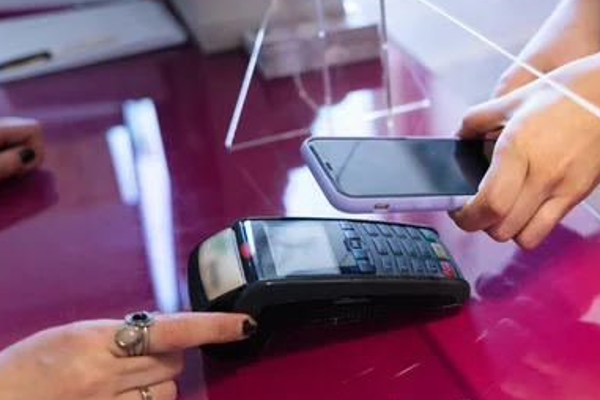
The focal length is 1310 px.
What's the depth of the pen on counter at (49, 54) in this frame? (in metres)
1.237 metres.
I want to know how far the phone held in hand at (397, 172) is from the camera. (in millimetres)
857 millimetres.
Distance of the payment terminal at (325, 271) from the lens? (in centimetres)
80.9 centimetres.
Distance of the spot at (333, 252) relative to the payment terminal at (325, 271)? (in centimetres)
2.0 centimetres.
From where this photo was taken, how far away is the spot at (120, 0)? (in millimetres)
1391 millimetres.
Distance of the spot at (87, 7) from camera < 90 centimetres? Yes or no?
No.
